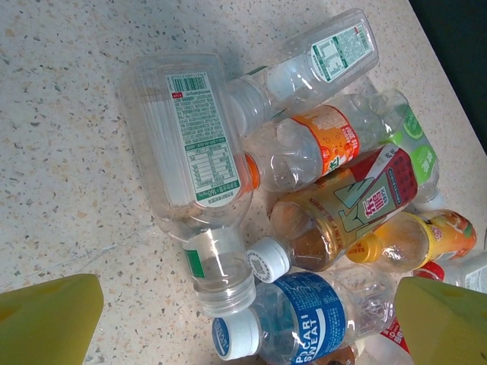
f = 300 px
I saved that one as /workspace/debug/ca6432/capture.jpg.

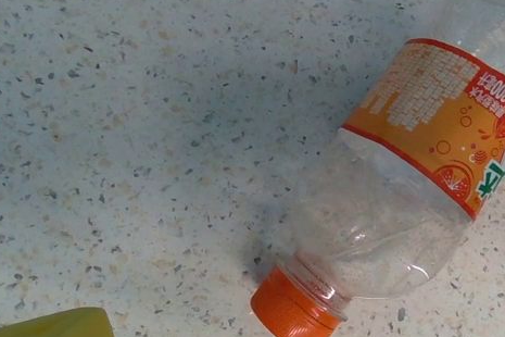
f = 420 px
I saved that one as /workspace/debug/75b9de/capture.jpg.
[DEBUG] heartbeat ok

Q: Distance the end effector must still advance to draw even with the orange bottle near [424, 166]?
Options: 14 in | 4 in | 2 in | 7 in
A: 2 in
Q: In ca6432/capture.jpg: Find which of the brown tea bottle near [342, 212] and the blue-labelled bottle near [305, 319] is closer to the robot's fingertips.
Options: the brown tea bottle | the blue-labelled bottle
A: the blue-labelled bottle
